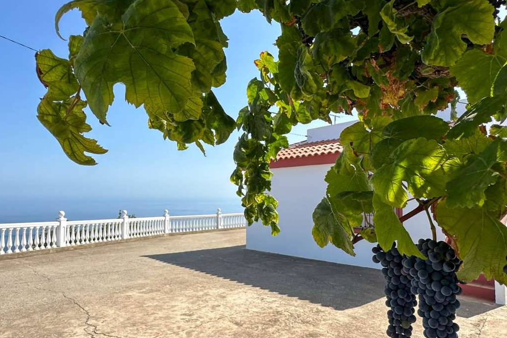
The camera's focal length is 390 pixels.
Operator: For this image, determine the depth of the grape leaf at (141, 60). In mm, please. Leave out the unit.
Robot: 482
Operator: Camera distance of the spot at (440, 283), in mm? Leave out the unit.
Robot: 597
Operator: How far away does the spot at (380, 62) sit from the point where this was shot, in mm? Leave out the unit.
Robot: 675
Operator: distance from camera to the bunch of dark grapes at (437, 302), in mm? Leave out the unit.
Robot: 609
